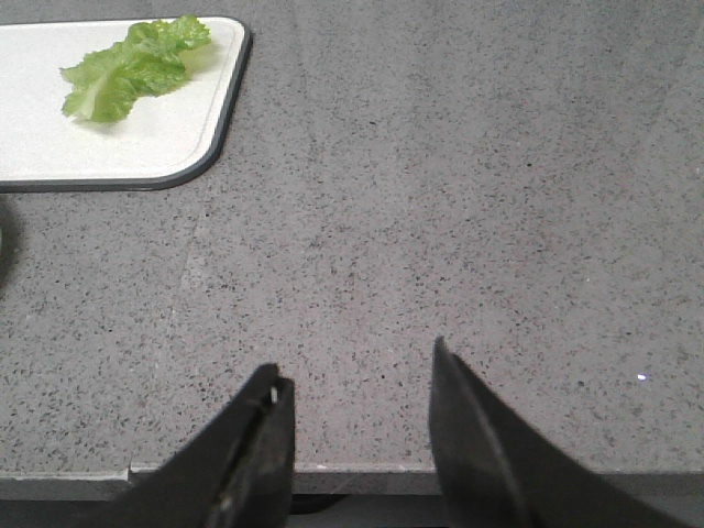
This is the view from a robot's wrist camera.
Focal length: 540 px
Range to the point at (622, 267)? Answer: 333 mm
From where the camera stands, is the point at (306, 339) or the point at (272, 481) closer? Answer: the point at (272, 481)
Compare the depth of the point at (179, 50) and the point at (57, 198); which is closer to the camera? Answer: the point at (57, 198)
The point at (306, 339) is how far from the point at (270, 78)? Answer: 274 mm
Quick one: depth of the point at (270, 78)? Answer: 488 mm
